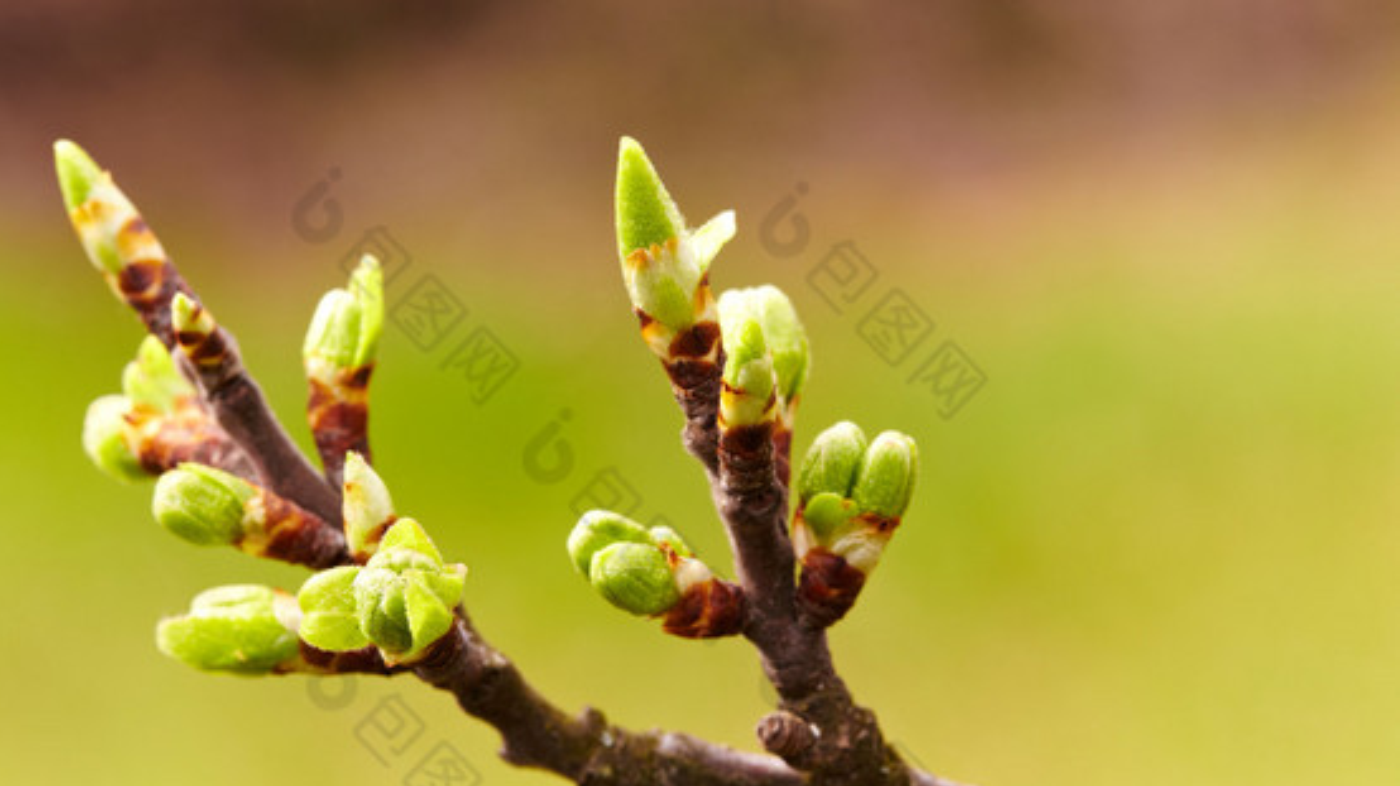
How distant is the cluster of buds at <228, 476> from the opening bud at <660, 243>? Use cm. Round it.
3
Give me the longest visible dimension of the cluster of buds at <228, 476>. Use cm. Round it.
3
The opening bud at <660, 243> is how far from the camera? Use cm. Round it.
10
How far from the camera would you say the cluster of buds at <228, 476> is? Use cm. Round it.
11
